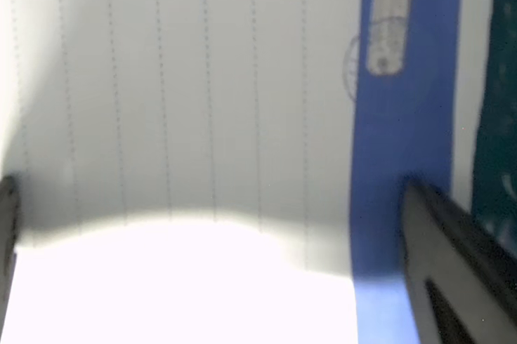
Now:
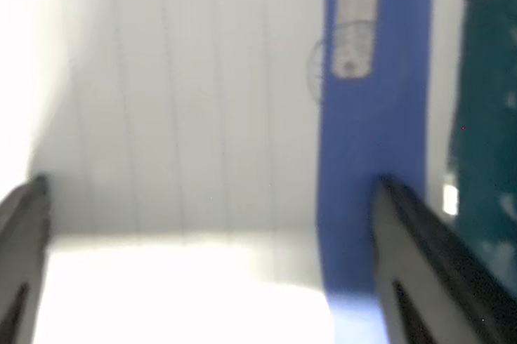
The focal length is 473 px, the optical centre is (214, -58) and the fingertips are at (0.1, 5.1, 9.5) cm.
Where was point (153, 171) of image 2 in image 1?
[187, 157]
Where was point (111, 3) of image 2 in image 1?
out of view
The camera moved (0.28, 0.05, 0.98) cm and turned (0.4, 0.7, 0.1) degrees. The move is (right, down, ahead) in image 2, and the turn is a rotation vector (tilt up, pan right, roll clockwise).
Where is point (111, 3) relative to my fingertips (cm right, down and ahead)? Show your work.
In image 1: out of view, so can't triangulate
Estimated depth ≈ 7.8 cm
Right of the camera = (x - centre x) * depth / focal length = (111 - 214) * 7.8 / 473 = -1.7 cm
Down from the camera = (y - centre y) * depth / focal length = (3 - (-58)) * 7.8 / 473 = 1.0 cm
From the fingertips = (right, down, depth) - fingertips = (-1.7, 1.0, 7.8) - (0.1, 5.1, 9.5) = (-1.8, -4.1, -1.7) cm
Between the fingers? no
